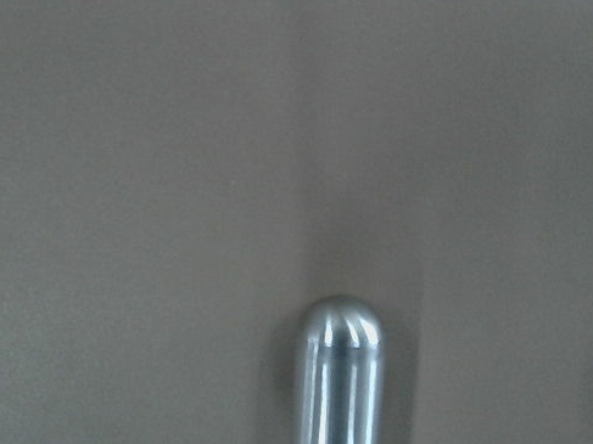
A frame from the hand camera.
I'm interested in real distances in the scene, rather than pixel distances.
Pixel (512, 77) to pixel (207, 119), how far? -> Approx. 7.9 centimetres
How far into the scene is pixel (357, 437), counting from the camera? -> Approx. 15.7 centimetres
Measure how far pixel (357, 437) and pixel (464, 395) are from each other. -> Approx. 3.8 centimetres
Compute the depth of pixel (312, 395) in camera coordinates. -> Approx. 15.7 centimetres
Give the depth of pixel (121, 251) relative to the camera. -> Approx. 15.8 centimetres
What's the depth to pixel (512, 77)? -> Approx. 14.7 centimetres
